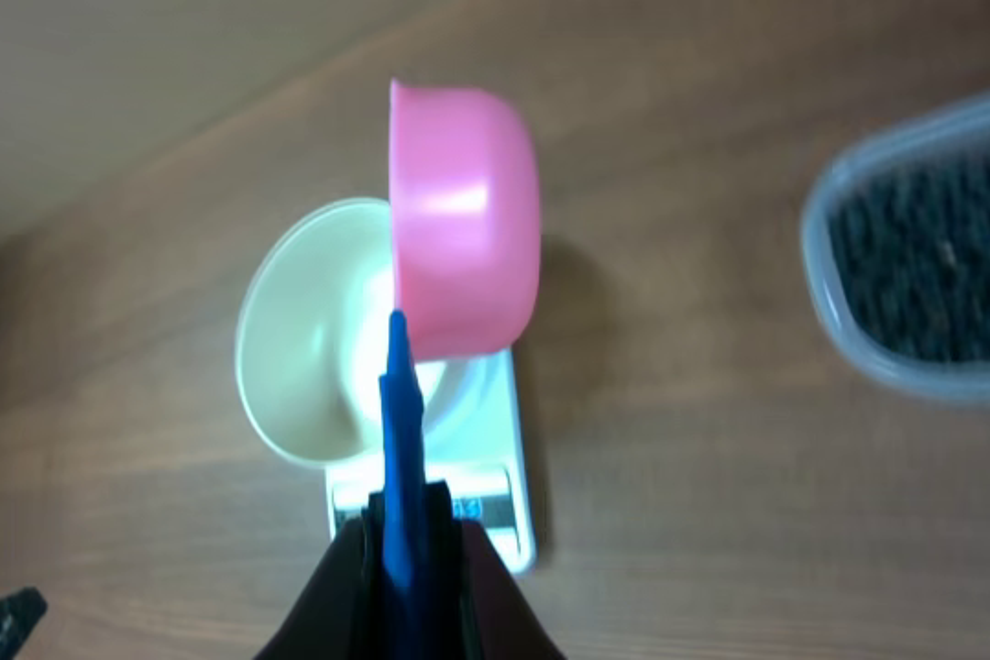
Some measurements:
Estimate the camera's range to the pink scoop. Use millimetres. Return JSON. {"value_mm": 136}
Along its longest axis, how long is the pink scoop? Use millimetres. Return JSON. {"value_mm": 66}
